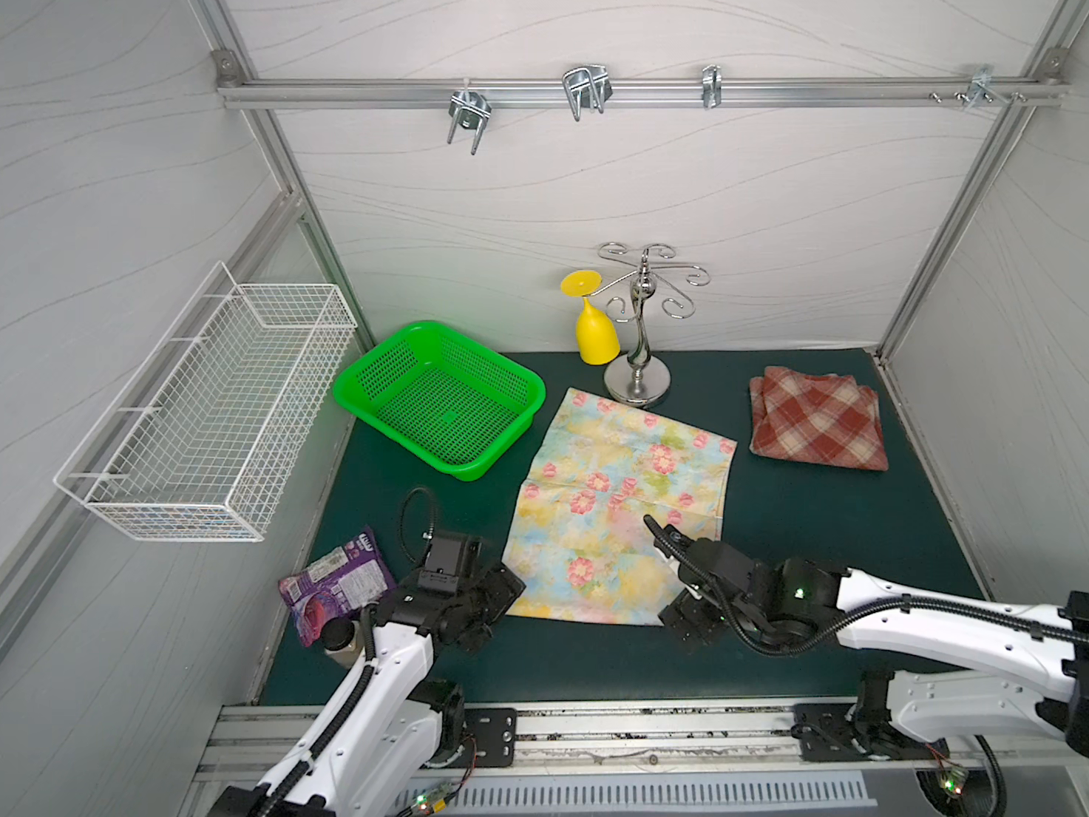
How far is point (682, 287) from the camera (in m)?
0.953
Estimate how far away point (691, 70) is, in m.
0.823
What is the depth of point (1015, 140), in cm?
88.7
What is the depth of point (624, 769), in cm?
73.2
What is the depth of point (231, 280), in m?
0.766
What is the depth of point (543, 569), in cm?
90.9
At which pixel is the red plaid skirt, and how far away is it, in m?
(824, 419), 1.089 m
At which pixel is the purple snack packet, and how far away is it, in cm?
(327, 588), 86.1 cm
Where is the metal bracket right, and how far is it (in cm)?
(980, 84), 78.5 cm
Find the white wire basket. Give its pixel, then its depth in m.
(202, 441), 0.694 m
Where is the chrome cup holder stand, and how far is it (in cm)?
(641, 377), 116.9 cm
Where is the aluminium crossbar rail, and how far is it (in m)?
(231, 90), 0.780 m
